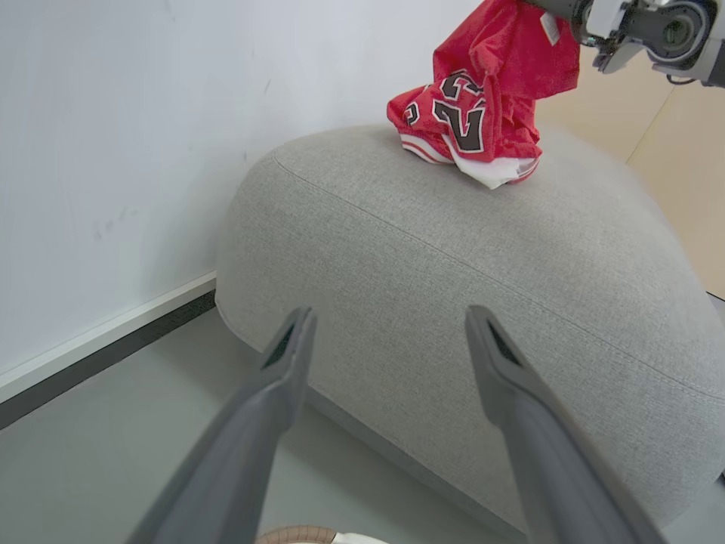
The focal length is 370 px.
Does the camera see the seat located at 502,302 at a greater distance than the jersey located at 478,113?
No
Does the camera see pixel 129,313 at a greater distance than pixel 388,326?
Yes
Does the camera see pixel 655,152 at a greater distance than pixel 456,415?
Yes
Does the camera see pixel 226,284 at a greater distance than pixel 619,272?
Yes
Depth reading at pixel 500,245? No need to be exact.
I'd say 335 mm.
